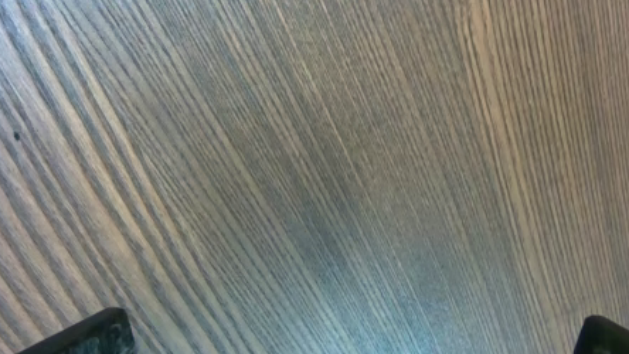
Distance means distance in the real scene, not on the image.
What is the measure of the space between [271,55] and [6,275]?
0.383 ft

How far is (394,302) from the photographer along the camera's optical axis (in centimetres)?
19.8

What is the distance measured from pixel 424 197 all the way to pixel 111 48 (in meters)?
0.12

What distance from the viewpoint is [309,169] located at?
17.2cm

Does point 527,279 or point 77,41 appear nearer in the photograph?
point 77,41

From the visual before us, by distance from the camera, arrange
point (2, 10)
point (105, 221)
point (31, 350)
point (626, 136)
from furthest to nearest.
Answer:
point (626, 136)
point (105, 221)
point (2, 10)
point (31, 350)

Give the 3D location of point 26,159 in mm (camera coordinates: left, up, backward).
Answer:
(91, 6, -155)

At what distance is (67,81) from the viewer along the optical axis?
150 mm

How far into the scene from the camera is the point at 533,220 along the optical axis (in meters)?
0.20

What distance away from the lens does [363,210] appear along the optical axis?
0.18 meters

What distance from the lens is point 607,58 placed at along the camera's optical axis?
0.593 ft

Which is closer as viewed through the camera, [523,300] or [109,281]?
[109,281]

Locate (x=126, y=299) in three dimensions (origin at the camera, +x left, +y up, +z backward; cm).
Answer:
(6.8, -4.5, -17.5)

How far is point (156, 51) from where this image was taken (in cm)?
15.1

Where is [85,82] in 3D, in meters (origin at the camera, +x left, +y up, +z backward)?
(0.071, 0.030, -0.151)

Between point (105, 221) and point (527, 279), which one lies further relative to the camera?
point (527, 279)

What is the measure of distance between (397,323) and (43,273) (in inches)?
5.44

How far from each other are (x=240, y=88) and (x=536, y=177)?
130 mm

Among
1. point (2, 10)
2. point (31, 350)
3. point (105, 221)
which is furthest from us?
point (105, 221)

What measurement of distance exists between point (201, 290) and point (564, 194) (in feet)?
0.53

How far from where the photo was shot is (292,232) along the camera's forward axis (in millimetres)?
179

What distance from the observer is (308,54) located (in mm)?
159

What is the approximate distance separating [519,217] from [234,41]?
140mm
